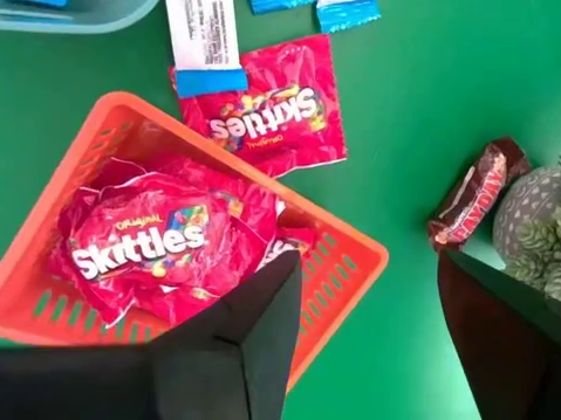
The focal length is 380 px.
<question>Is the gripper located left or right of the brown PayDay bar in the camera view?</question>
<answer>left</answer>
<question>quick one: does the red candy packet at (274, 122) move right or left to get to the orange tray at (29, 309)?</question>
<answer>left</answer>
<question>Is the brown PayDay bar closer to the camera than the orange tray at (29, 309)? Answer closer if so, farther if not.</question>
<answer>farther</answer>
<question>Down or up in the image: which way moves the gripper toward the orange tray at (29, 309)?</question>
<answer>down</answer>
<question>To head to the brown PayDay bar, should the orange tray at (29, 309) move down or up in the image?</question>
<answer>up</answer>
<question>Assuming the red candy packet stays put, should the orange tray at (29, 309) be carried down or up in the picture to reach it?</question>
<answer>up</answer>
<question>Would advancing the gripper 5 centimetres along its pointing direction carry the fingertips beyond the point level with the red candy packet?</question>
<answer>no</answer>
